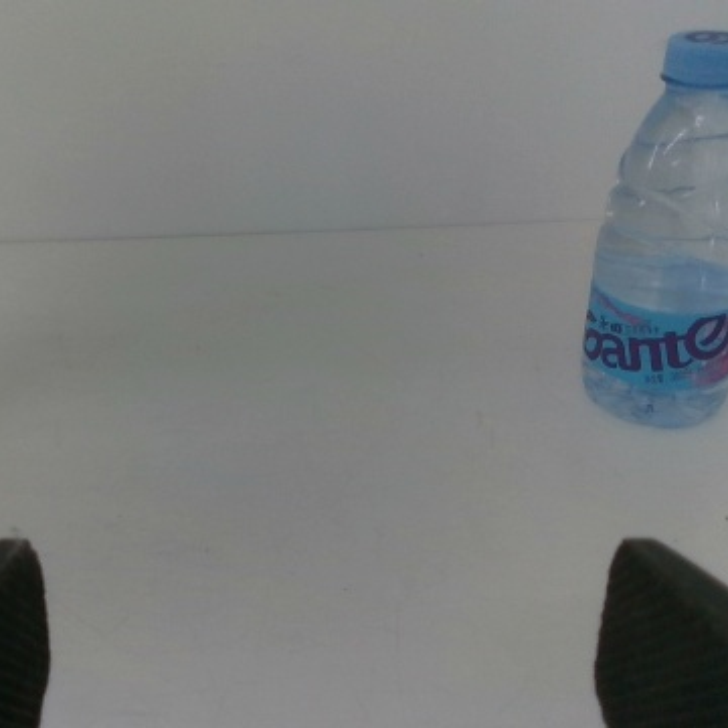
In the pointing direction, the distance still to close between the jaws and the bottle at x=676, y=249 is 26.1 centimetres.
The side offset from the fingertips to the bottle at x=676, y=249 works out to 15.3 centimetres to the right.
